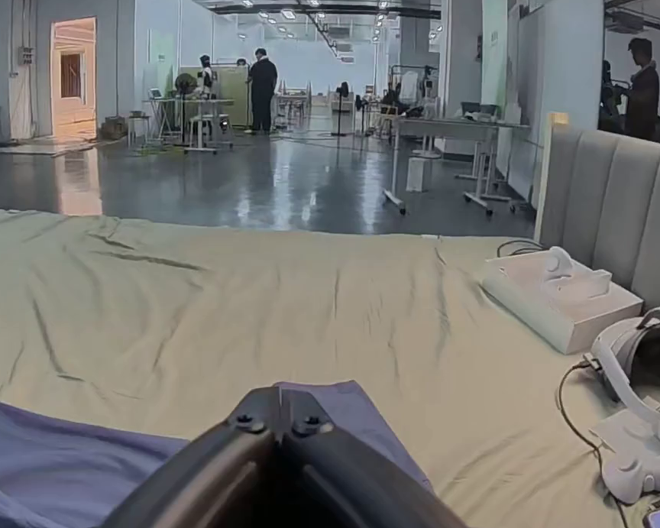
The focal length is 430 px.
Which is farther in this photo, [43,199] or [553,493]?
[43,199]

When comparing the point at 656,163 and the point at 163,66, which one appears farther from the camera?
the point at 163,66

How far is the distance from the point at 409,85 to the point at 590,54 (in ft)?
16.29

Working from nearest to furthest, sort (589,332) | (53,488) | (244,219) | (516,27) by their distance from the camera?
(53,488) → (589,332) → (244,219) → (516,27)

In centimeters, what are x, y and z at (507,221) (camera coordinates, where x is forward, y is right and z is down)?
(326.7, 140.5, -30.7)

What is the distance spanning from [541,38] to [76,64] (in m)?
7.51

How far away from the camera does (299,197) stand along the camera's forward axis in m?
3.71

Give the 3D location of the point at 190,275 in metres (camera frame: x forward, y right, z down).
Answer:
(0.895, -0.295, 0.028)

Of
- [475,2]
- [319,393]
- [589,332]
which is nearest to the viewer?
[319,393]

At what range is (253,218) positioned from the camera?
10.145 feet

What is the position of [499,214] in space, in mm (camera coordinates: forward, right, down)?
(3451, 1410, -382)

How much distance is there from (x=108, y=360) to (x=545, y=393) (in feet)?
2.12

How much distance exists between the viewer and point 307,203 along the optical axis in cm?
354.7

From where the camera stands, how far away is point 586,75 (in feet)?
7.95

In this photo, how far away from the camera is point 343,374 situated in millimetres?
627

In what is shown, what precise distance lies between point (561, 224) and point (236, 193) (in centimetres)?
308.5

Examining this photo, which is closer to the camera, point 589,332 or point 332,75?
point 589,332

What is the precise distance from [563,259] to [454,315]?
0.23m

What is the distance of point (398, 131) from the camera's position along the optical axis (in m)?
3.19

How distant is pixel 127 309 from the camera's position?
2.407 ft

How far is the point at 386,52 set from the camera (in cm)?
689.5

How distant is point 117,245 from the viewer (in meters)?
1.02

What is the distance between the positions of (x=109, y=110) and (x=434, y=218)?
611.2 cm
